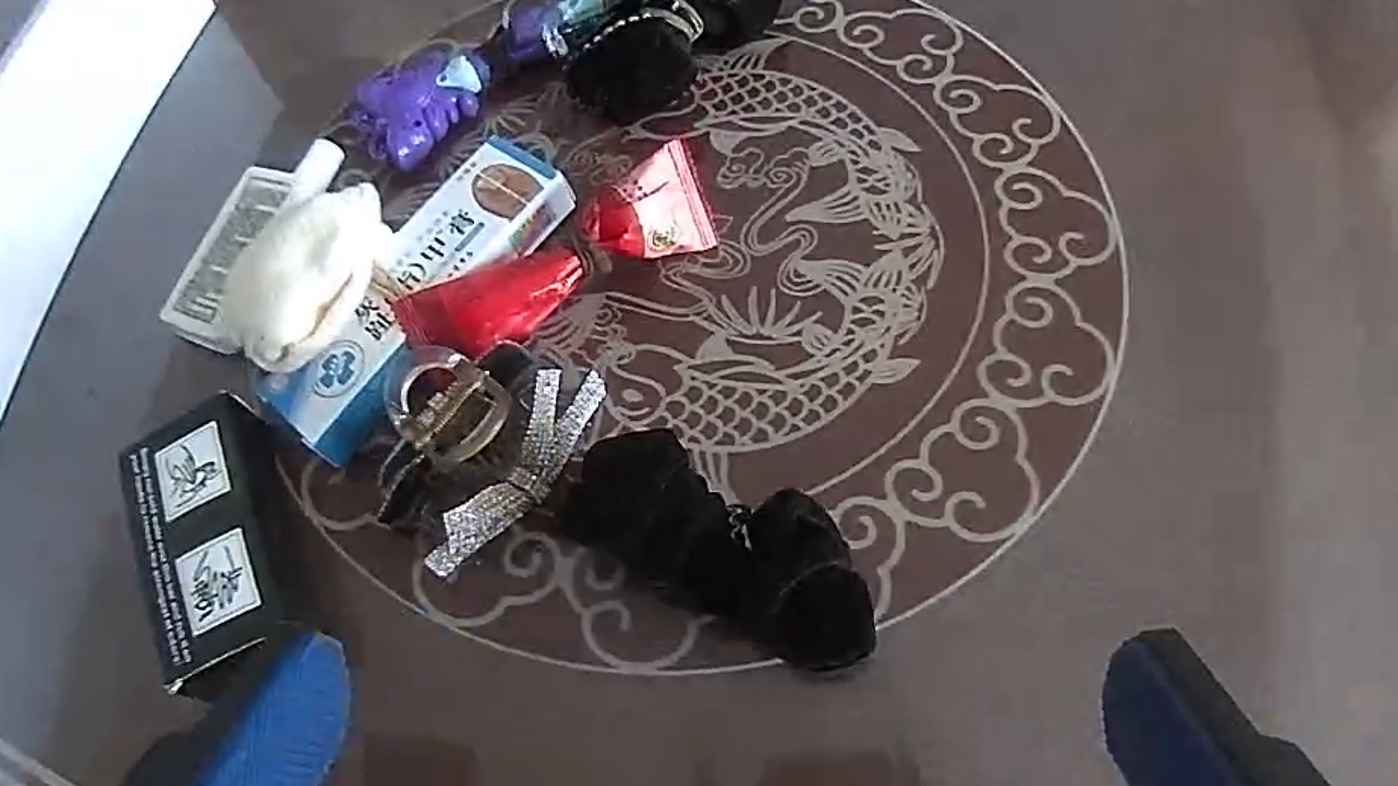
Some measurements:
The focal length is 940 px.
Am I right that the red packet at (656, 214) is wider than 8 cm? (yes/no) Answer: No
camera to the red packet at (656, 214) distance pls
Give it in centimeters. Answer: 33.9 cm
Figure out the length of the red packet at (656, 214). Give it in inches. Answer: 1.9 in
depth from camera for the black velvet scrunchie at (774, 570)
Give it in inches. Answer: 10.4 in
